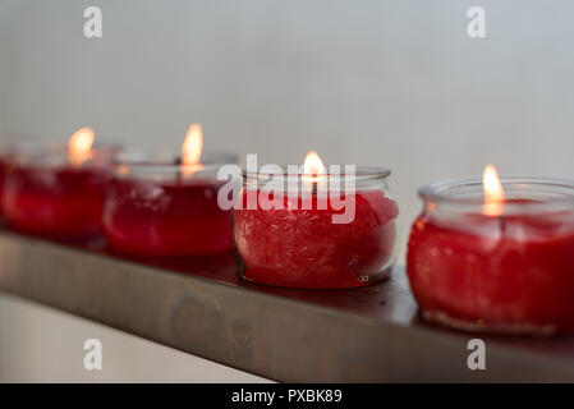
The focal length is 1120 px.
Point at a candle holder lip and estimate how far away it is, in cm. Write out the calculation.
Location: (357, 175)
Edge pixels: (242, 174), (390, 173)
Size in the image = sqrt((390 - 242)^2 + (174 - 173)^2) = 148 px
Physical size ≈ 6.0 cm
Depth = focal length * physical size / size in the image = 1120 * 6.0 / 148 = 45.4 cm
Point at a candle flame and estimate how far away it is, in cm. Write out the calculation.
Location: (492, 192)
Edge pixels: (490, 165), (495, 215)
Size in the image = sqrt((495 - 490)^2 + (215 - 165)^2) = 50 px
Physical size ≈ 1.8 cm
Depth = focal length * physical size / size in the image = 1120 * 1.8 / 50 = 40.3 cm
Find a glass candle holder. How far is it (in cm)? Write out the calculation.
Location: (316, 231)
Edge pixels: (234, 234), (395, 229)
Size in the image = sqrt((395 - 234)^2 + (234 - 229)^2) = 161 px
Physical size ≈ 6.3 cm
Depth = focal length * physical size / size in the image = 1120 * 6.3 / 161 = 43.8 cm
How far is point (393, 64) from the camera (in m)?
0.557
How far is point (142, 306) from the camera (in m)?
0.485
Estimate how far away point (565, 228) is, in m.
0.391
